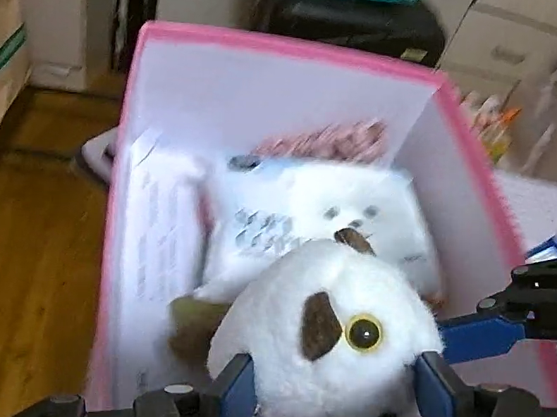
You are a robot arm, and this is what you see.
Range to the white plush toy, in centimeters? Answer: 14.7 cm.
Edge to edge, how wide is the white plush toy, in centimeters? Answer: 6.0 cm.
